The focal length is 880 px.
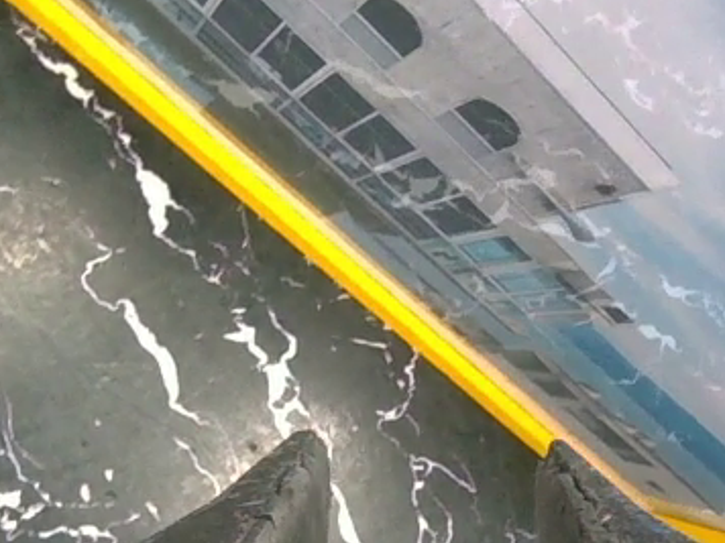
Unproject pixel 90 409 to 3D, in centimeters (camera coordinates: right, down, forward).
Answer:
(-11.3, 5.8, 37.5)

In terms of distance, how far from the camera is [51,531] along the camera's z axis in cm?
36.6

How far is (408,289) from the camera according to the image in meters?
0.397

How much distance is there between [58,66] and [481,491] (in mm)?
277

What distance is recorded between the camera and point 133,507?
0.378 meters

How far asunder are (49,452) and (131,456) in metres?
0.032

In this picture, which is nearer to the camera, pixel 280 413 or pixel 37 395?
pixel 37 395

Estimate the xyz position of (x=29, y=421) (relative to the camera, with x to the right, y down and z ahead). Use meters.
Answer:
(-0.134, 0.062, 0.366)

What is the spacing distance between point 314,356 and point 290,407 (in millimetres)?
26

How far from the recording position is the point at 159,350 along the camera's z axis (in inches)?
15.24

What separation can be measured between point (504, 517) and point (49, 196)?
266 mm

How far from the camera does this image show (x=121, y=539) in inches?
14.78

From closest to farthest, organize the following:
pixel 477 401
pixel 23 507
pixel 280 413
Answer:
1. pixel 23 507
2. pixel 280 413
3. pixel 477 401

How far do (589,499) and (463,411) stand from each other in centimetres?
33.9

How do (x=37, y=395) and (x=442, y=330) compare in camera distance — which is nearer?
(x=37, y=395)

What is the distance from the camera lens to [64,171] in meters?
0.378

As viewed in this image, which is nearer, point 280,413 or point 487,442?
point 280,413

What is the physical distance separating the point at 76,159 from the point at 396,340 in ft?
0.538

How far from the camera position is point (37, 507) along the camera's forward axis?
14.33 inches

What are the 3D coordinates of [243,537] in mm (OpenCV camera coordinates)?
(-13, 29, 96)

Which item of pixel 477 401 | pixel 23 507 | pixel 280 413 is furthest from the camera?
pixel 477 401

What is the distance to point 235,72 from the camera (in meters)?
0.330

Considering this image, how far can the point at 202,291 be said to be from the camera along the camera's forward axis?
0.396 meters
